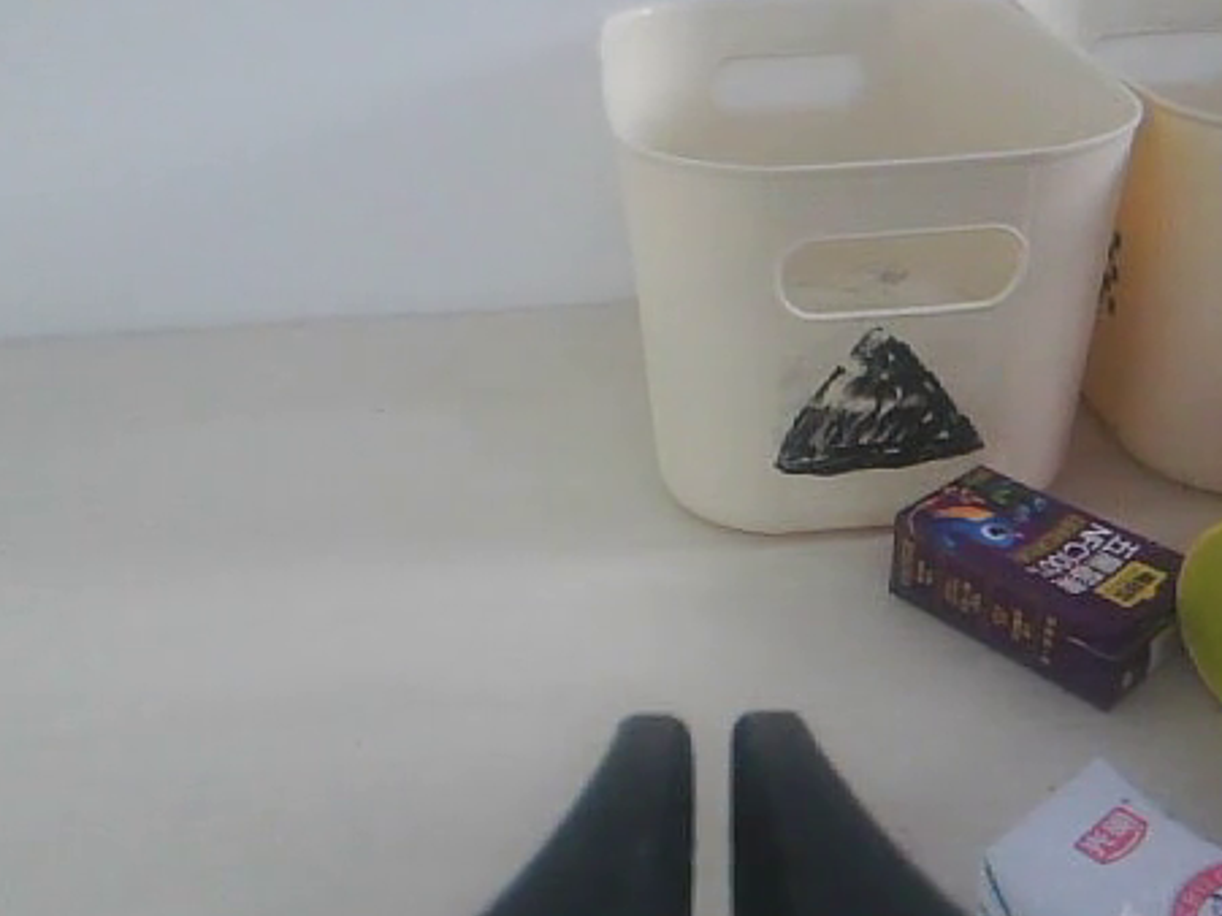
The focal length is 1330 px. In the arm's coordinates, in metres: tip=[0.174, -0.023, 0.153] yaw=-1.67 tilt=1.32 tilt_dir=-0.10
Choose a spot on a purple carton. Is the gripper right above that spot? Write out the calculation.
Purple carton: at (1036, 584)
Going straight down, the gripper lands: below the image
Error right in the image ≈ 0.094 m
Error up in the image ≈ 0.235 m
Image right, in the arm's axes = (cos(yaw), sin(yaw)) = (cos(-1.67), sin(-1.67)) = (-0.099, -0.995)
Image up, in the arm's axes = (-sin(yaw), cos(yaw)) = (0.995, -0.099)
Move = error right × image right + error up × image up = 0.094 × (-0.099, -0.995) + 0.235 × (0.995, -0.099) = (0.225, -0.117) m
Target = tip + move = (0.174, -0.023) + (0.225, -0.117) = (0.399, -0.140) m
Distance to move = √(0.225² + (-0.117)²) = 0.254 m
Lined up (within 0.02 m)? 0.254 ≥ 0.02, so no
